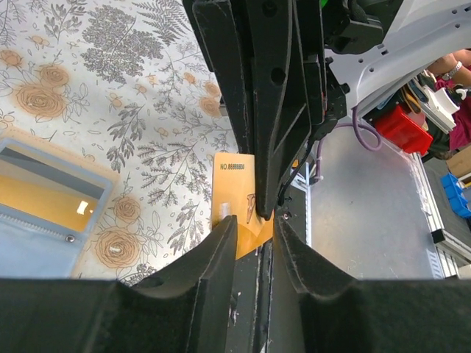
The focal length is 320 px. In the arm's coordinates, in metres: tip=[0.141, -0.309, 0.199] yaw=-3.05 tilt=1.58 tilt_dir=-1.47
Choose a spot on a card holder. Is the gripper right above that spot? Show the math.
Card holder: at (26, 204)
Spot straight below the gripper: (129, 319)
Error right in the picture ≈ -0.108 m
Error up in the picture ≈ 0.069 m
Picture right, in the arm's axes = (cos(yaw), sin(yaw)) = (cos(-3.05), sin(-3.05)) = (-0.996, -0.091)
Picture up, in the arm's axes = (-sin(yaw), cos(yaw)) = (0.091, -0.996)
Move = error right · picture right + error up · picture up = -0.108 · (-0.996, -0.091) + 0.069 · (0.091, -0.996) = (0.114, -0.059) m
Target = tip + move = (0.141, -0.309) + (0.114, -0.059) = (0.255, -0.368) m
Length of the move = √(0.114² + (-0.059)²) = 0.128 m
Lined up (within 0.02 m)? 0.128 ≥ 0.02, so no
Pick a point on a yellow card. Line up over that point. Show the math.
Yellow card: at (235, 165)
Spot straight below the gripper: (129, 319)
Error right in the picture ≈ -0.016 m, after correcting for the viewing angle (in raw pixels, the point is right of the landing spot)
Error up in the picture ≈ 0.021 m
Picture right, in the arm's axes = (cos(yaw), sin(yaw)) = (cos(-3.05), sin(-3.05)) = (-0.996, -0.091)
Picture up, in the arm's axes = (-sin(yaw), cos(yaw)) = (0.091, -0.996)
Move = error right · picture right + error up · picture up = -0.016 · (-0.996, -0.091) + 0.021 · (0.091, -0.996) = (0.018, -0.019) m
Target = tip + move = (0.141, -0.309) + (0.018, -0.019) = (0.159, -0.328) m
Length of the move = √(0.018² + (-0.019)²) = 0.026 m
Lined up to begin with (within 0.02 m)? 0.026 ≥ 0.02, so no
